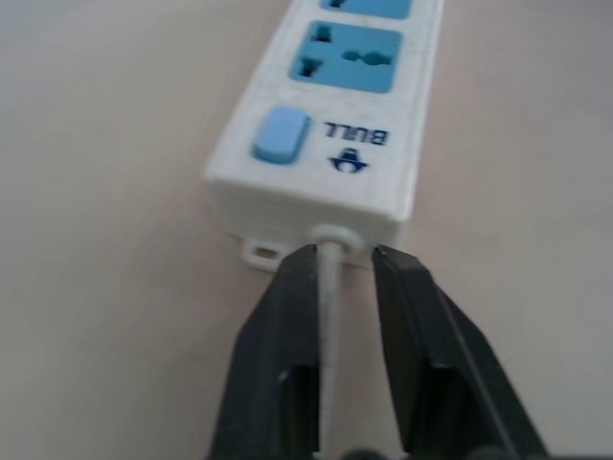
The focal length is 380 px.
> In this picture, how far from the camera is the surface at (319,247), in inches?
The depth is 4.2 in.
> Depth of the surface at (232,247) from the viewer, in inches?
Roughly 5.2 in from the viewpoint.
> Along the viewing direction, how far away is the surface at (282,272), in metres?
Roughly 0.085 m from the viewpoint.
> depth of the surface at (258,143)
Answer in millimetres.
It's 102 mm away.
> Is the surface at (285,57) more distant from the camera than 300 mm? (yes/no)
No
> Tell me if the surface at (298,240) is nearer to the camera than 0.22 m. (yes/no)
Yes
